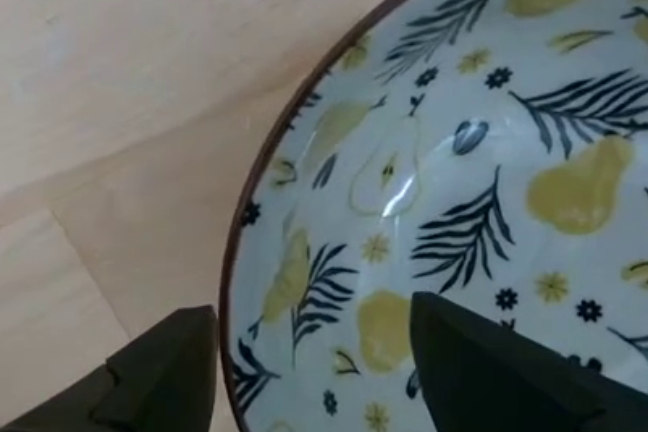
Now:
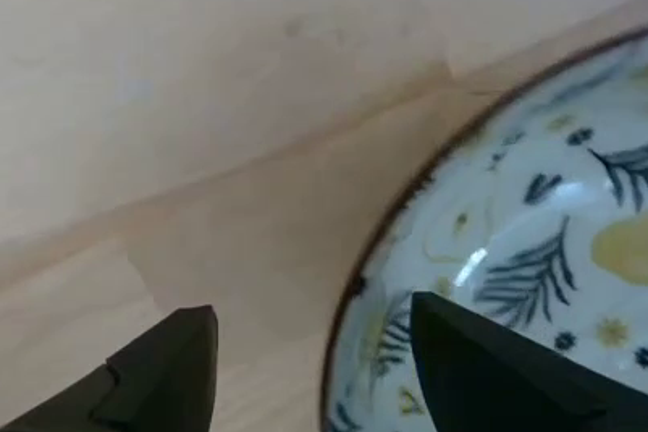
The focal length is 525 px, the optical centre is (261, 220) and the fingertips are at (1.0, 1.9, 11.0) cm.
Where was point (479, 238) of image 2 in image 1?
[407, 190]
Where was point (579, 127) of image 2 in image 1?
[495, 66]
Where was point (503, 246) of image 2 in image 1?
[435, 199]
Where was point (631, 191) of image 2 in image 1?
[558, 136]
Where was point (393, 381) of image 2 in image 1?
[325, 339]
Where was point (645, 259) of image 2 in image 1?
[580, 207]
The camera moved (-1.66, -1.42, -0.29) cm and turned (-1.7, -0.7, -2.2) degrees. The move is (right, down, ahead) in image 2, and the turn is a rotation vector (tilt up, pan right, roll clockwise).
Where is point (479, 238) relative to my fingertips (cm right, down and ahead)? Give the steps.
Match in image 1: (407, 190)
Lens distortion: small
Corrected for the turn = (407, 190) rotated by (1.7, 0.7, 2.2) degrees = (416, 180)
Parallax in x = 416 - 479 = -63 px
Pixels from centre = 416 - 261 = 155 px
Depth = (focal length × move right - pixels from centre × move ahead) / parallax = (525 × (-1.66) - 155 × (-0.29)) / (-63) = (-871.5 - (-44.95)) / (-63) = -826.55 / (-63) = 13.1 cm
Right of the camera = (x - centre x) × depth / focal length = (479 - 261) × 13.1 / 525 = 5.4 cm
Down from the camera = (y - centre y) × depth / focal length = (238 - 220) × 13.1 / 525 = 0.4 cm
From the fingertips = (right, down, depth) - fingertips = (5.4, 0.4, 13.1) - (1.0, 1.9, 11.0) = (4.4, -1.5, 2.1) cm
Between the fingers? no
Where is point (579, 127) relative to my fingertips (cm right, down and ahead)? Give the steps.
Match in image 1: (495, 66)
Lens distortion: small
Corrected for the turn = (495, 66) rotated by (1.7, 0.7, 2.2) degrees = (511, 57)
Parallax in y = 57 - 127 = -70 px
Pixels from centre = 57 - 220 = -163 px
Depth = (focal length × move down - pixels from centre × move ahead) / parallax = (525 × (-1.42) - (-163) × (-0.29)) / (-70) = (-745.5 - 47.27) / (-70) = -792.77 / (-70) = 11.3 cm
Right of the camera = (x - centre x) × depth / focal length = (579 - 261) × 11.3 / 525 = 6.8 cm
Down from the camera = (y - centre y) × depth / focal length = (127 - 220) × 11.3 / 525 = -2.0 cm
From the fingertips = (right, down, depth) - fingertips = (6.8, -2.0, 11.3) - (1.0, 1.9, 11.0) = (5.8, -3.9, 0.3) cm
Between the fingers? no
